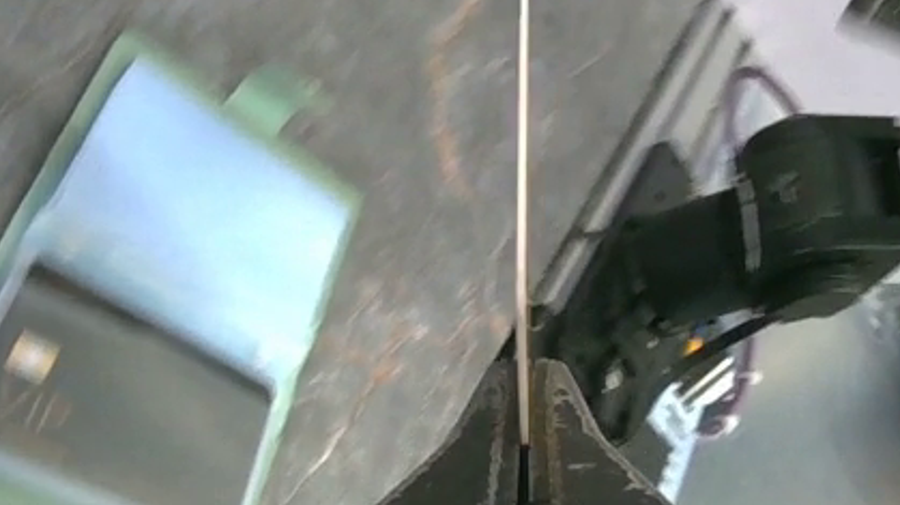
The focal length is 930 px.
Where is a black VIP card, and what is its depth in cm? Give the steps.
Location: (97, 398)
Endpoints: (88, 482), (152, 327)
Size in pixels = √((152 - 88)² + (482 - 327)²) = 168 px
True size ≈ 4.8 cm
Depth = focal length × true size / size in pixels = 930 × 4.8 / 168 = 26.6 cm
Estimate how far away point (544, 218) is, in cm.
46.4
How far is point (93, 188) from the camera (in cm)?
27.7
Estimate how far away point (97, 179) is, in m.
0.278
